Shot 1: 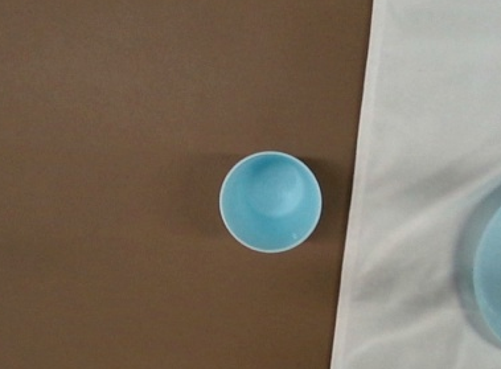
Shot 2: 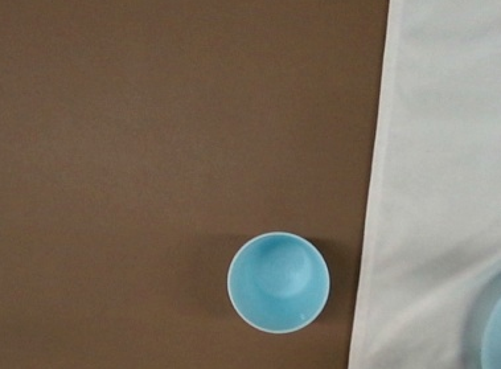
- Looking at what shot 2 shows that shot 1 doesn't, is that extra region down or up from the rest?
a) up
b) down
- a
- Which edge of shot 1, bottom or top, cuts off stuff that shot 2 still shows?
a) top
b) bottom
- a
